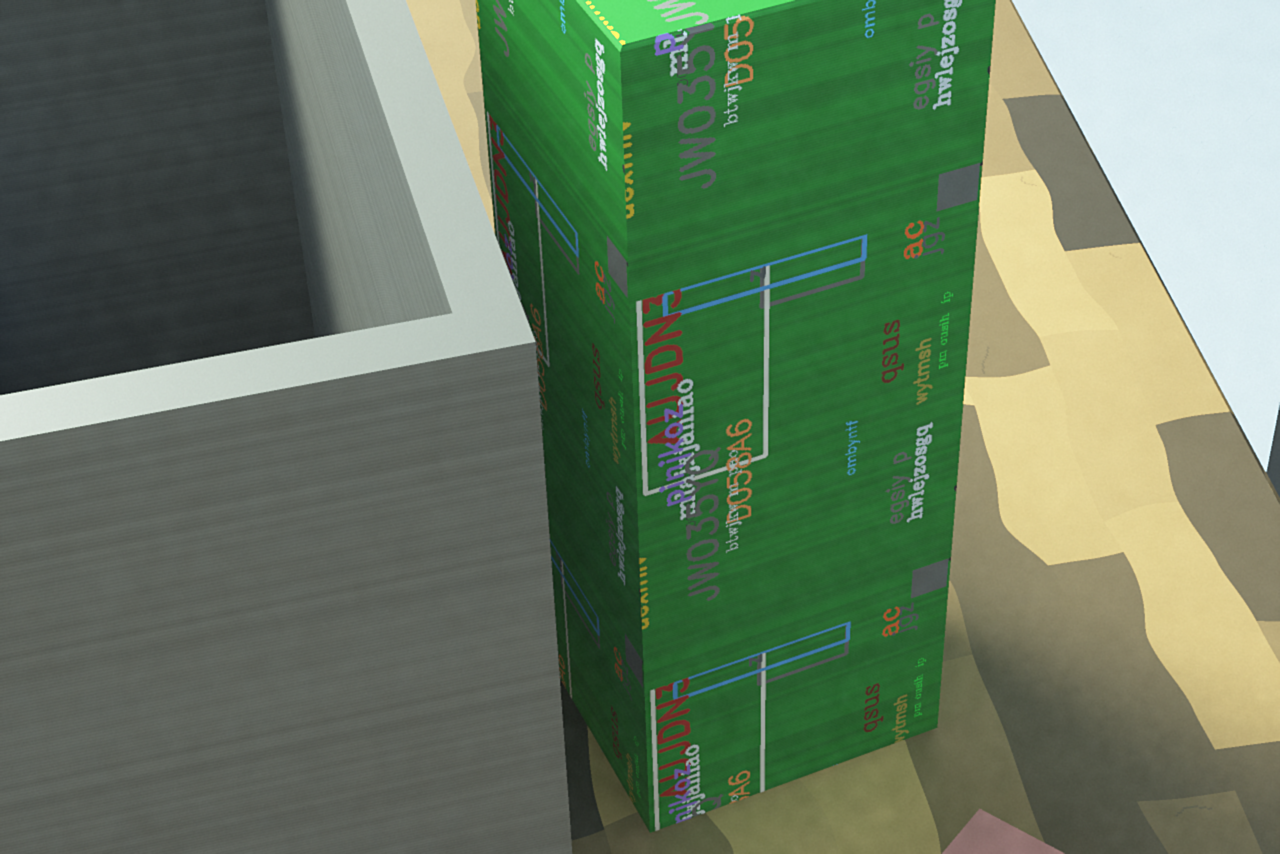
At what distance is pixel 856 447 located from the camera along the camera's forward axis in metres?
0.476

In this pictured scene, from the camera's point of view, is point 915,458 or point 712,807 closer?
point 915,458

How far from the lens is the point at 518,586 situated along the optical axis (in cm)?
33.3

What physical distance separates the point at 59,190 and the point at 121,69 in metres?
0.039

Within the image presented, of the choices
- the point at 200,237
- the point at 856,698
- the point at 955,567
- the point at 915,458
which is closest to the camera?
the point at 915,458

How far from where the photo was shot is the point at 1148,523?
59.8 cm

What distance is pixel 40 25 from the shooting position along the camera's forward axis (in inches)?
22.75

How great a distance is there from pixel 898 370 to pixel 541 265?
2.96 inches

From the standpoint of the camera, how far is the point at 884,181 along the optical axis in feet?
1.430

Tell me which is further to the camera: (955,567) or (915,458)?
(955,567)

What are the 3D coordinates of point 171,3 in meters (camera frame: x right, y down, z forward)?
(-0.117, -0.106, 0.583)

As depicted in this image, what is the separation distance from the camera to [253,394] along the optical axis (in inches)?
11.80

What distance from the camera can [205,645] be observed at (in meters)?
0.325

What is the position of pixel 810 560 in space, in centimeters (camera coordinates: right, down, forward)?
(3.6, 2.8, 49.1)

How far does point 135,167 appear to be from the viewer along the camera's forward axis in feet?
2.001

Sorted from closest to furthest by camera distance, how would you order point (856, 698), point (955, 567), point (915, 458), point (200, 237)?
1. point (915, 458)
2. point (856, 698)
3. point (955, 567)
4. point (200, 237)

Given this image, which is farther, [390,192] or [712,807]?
[712,807]

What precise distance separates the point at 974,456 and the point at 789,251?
0.197 m

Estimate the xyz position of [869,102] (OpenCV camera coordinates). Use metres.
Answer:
(0.042, -0.059, 0.423)

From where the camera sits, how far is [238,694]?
33.2 centimetres

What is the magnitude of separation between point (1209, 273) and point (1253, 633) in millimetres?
1434

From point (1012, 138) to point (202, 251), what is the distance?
261 mm

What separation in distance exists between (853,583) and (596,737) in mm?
80
